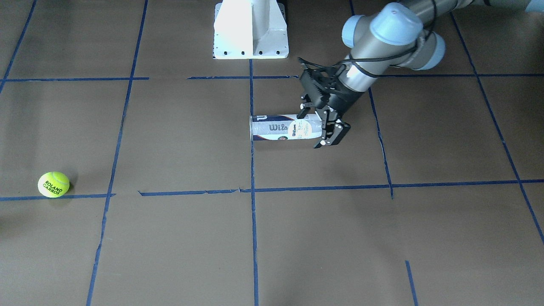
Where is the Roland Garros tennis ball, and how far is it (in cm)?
(54, 184), 75.8 cm
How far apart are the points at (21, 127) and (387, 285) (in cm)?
113.1
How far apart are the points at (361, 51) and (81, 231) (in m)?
0.804
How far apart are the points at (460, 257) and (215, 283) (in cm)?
64.6
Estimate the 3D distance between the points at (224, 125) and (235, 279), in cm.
44.7
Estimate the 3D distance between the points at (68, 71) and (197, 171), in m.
0.574
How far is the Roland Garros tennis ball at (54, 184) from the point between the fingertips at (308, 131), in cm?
66.6
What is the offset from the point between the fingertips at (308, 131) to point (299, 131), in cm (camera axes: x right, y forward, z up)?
-0.9, 12.8, 1.0
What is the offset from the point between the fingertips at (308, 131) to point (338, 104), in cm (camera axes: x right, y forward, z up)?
4.8, -11.5, 4.6
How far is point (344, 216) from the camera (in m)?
0.815
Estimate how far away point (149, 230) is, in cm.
77.8
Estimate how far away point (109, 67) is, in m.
0.978
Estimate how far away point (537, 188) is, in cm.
87.8
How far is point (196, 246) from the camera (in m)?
0.765
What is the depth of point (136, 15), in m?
1.078
